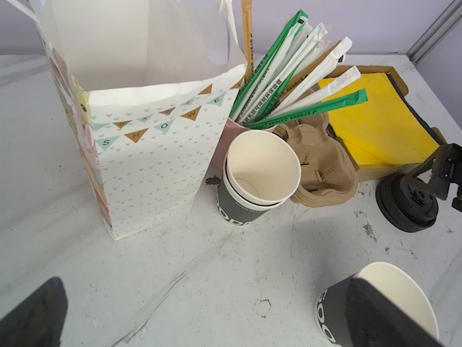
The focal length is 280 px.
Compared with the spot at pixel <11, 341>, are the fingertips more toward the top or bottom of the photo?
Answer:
top
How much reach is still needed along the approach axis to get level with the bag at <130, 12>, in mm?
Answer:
324 millimeters
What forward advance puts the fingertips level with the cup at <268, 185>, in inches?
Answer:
9.9 inches
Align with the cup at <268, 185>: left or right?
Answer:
right
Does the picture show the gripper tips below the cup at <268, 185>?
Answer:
yes
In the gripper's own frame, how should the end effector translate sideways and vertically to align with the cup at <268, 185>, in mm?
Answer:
right by 84 millimeters, down by 141 millimeters
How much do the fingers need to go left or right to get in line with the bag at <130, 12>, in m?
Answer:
left by 0.096 meters
